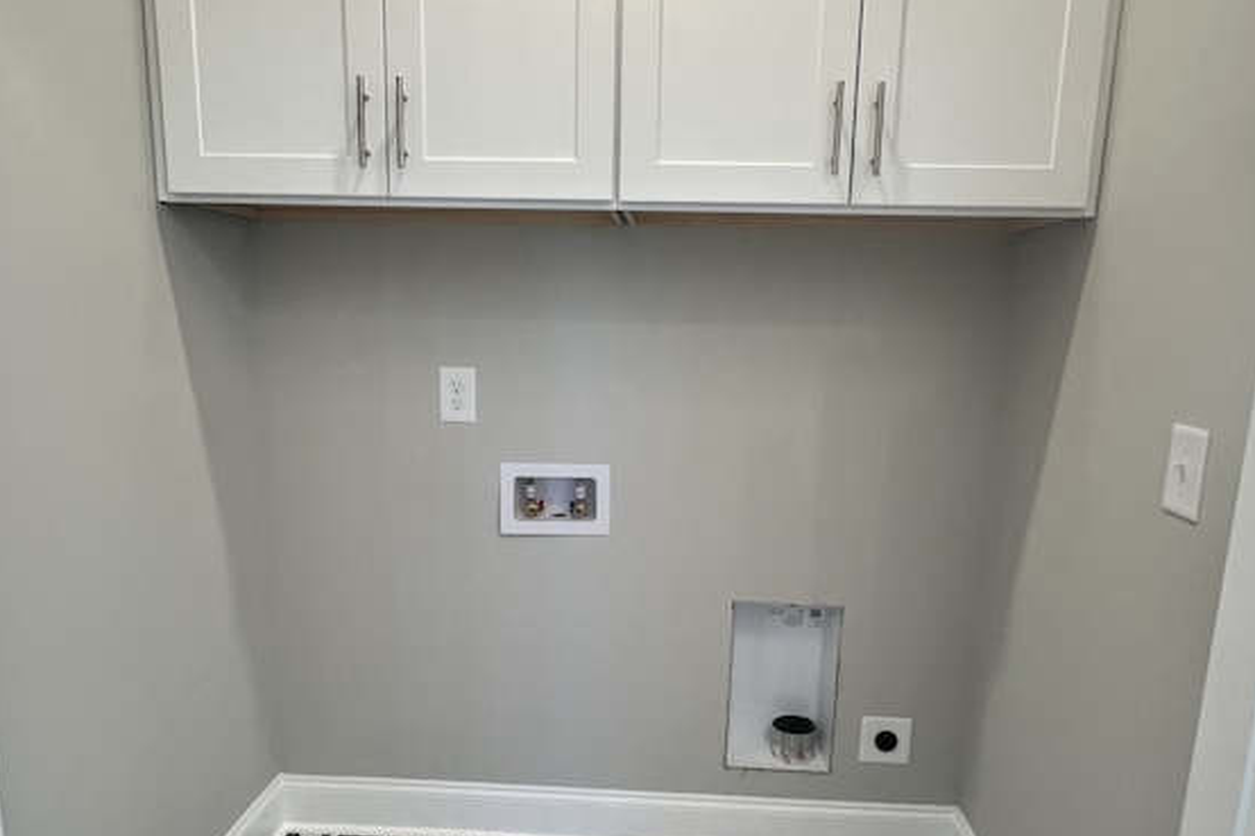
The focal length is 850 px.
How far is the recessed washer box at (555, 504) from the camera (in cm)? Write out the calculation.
Edges: (499, 500), (610, 500)
Physical size: about 26.3 cm
Size in pixels = 610 - 499 = 111 px
Distance = focal length * physical size / size in pixels = 850 * 26.3 / 111 = 201.4 cm
